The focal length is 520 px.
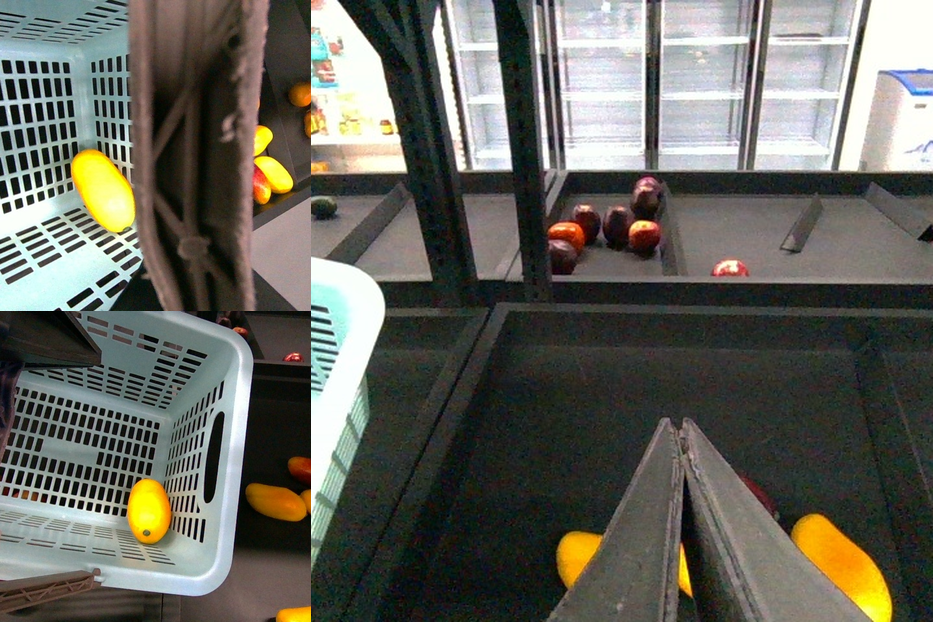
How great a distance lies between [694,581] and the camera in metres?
0.083

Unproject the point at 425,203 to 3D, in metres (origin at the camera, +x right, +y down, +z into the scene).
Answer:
(-0.292, -0.159, 0.767)

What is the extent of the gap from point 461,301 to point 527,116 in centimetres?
30.8

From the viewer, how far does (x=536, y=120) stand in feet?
2.430

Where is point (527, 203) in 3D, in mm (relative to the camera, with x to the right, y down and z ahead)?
(-145, -166, 802)

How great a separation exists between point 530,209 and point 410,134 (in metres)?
0.197

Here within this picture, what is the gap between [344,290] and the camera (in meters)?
0.316

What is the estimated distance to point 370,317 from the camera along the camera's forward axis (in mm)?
319

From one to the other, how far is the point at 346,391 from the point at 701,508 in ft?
0.901

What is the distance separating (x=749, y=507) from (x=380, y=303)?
30.5 centimetres

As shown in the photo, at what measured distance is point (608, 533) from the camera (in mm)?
70

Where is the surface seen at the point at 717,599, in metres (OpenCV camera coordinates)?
(0.013, 0.039, 0.069)

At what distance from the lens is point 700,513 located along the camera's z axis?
2.95 inches

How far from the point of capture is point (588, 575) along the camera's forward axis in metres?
0.062

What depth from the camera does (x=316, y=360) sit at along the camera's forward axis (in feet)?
1.245

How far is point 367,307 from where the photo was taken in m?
0.318

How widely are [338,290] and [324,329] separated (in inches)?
1.79

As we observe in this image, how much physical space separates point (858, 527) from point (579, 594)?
602 millimetres
